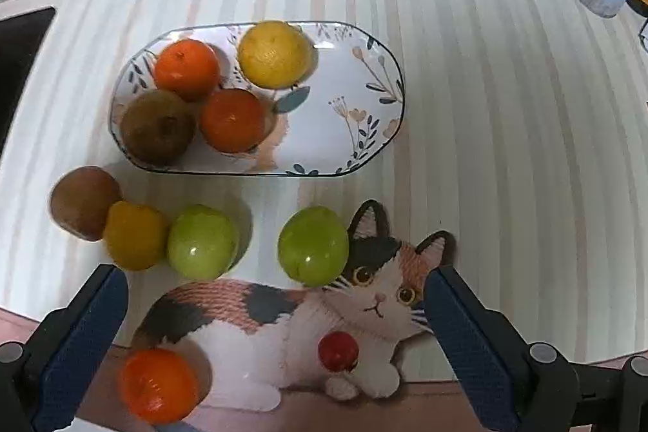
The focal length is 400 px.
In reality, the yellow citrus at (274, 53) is 2.4 inches wide.
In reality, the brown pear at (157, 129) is 2.4 inches wide.
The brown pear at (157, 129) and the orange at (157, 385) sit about 7.9 inches from each other.
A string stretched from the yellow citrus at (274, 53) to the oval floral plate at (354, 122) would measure 3.6 inches.
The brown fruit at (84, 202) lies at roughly 12.0 inches from the camera.
